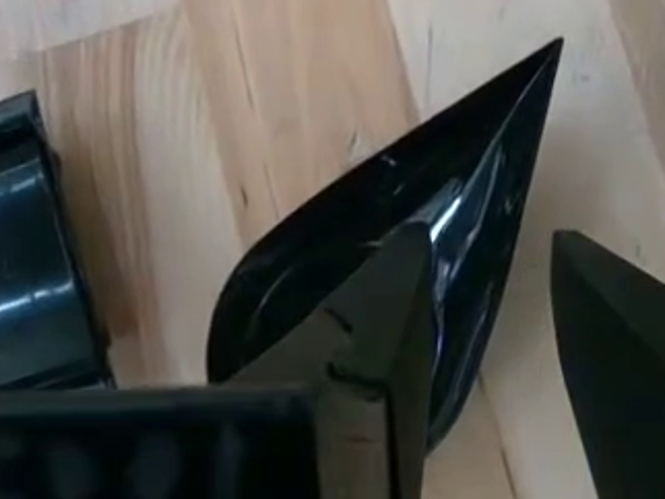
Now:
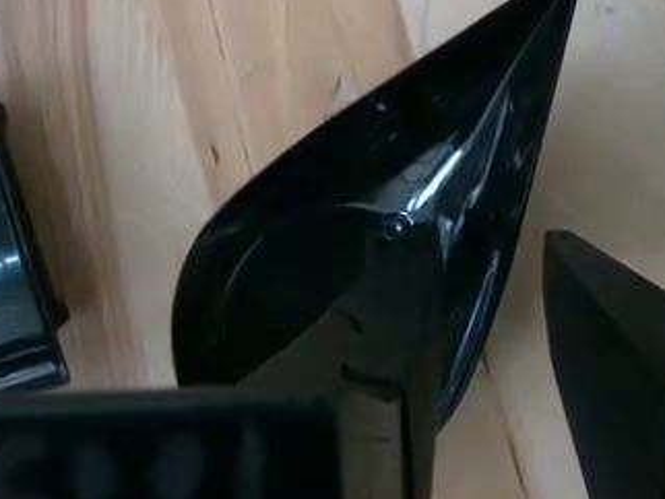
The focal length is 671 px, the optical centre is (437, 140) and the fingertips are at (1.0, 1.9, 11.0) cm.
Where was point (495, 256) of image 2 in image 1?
[488, 288]
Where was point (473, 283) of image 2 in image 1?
[468, 316]
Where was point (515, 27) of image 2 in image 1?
[504, 97]
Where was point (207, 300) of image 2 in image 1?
[239, 328]
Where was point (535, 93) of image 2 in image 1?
[523, 150]
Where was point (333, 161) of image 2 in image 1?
[350, 209]
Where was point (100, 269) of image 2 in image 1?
[139, 301]
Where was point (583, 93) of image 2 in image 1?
[563, 150]
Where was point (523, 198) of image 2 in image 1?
[513, 238]
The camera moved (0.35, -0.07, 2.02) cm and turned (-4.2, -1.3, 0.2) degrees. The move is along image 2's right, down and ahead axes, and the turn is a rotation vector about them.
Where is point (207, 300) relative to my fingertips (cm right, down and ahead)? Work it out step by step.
Match in image 1: (239, 328)
Lens distortion: small
With the camera's turn undone = (239, 328) rotated by (4.2, 1.3, -0.2) degrees = (259, 276)
Disparity in x = 259 - 207 = 52 px
Pixels from centre = 259 - 437 = -178 px
Depth = (focal length * move right - pixels from centre * move ahead) / disparity = (671 * 0.35 - (-178) * 2.02) / 52 = (234.85 - (-359.56)) / 52 = 594.41 / 52 = 11.4 cm
Right of the camera = (x - centre x) * depth / focal length = (207 - 437) * 11.4 / 671 = -3.9 cm
Down from the camera = (y - centre y) * depth / focal length = (300 - 140) * 11.4 / 671 = 2.7 cm
From the fingertips = (right, down, depth) - fingertips = (-3.9, 2.7, 11.4) - (1.0, 1.9, 11.0) = (-4.9, 0.8, 0.4) cm
Would closing now pinch that exact spot? maybe
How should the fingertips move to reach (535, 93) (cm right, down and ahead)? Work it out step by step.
Match in image 1: (523, 150)
Lens distortion: small
With the camera's turn undone = (523, 150) rotated by (4.2, 1.3, -0.2) degrees = (539, 100)
Disparity in y = 100 - 93 = 7 px, too small to triangulate
Depth by eye ≈ 10.6 cm
Right of the camera = (x - centre x) * depth / focal length = (535 - 437) * 10.6 / 671 = 1.5 cm
Down from the camera = (y - centre y) * depth / focal length = (93 - 140) * 10.6 / 671 = -0.7 cm
From the fingertips = (right, down, depth) - fingertips = (1.5, -0.7, 10.6) - (1.0, 1.9, 11.0) = (0.5, -2.6, -0.4) cm
Would closing now pinch that exact spot? no
